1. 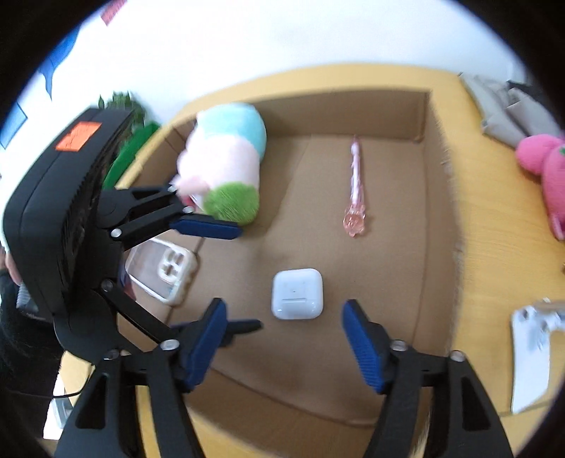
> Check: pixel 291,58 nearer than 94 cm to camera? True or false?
True
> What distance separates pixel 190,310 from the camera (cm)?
23.3 cm
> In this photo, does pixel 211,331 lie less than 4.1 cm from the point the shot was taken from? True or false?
False
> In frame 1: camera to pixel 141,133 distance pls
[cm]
92.5 cm
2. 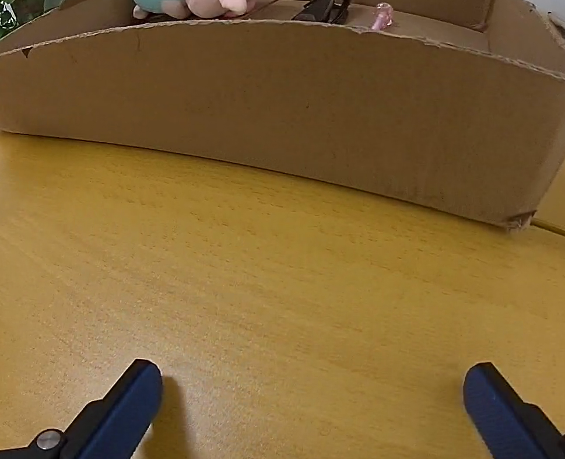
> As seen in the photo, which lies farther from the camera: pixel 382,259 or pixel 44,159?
Pixel 44,159
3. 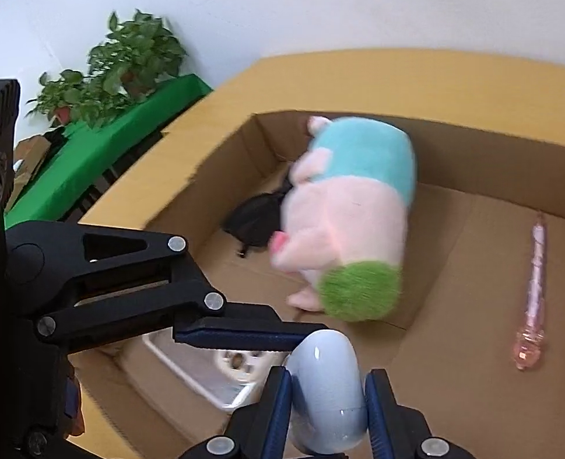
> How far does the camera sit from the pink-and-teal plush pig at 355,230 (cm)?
24.4 cm
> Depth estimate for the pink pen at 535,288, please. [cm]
23.1 cm
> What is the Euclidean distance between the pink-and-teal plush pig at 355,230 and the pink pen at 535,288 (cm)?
15.7 cm
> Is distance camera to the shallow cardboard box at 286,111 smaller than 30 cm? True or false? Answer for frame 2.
True
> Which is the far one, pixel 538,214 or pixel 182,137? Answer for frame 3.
Pixel 182,137
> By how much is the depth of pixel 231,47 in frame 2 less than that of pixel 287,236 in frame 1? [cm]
11.5 cm
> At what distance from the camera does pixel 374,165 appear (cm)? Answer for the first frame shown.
24.7 cm
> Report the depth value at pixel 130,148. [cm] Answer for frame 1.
89.6 cm
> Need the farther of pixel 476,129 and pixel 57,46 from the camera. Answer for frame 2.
Pixel 57,46
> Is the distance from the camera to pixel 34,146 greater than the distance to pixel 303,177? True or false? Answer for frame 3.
True
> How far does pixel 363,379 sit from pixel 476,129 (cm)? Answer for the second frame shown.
9.6 cm
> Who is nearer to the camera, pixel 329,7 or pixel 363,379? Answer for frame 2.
Pixel 363,379
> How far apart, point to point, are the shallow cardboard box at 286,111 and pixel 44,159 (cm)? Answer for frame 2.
18.6 cm
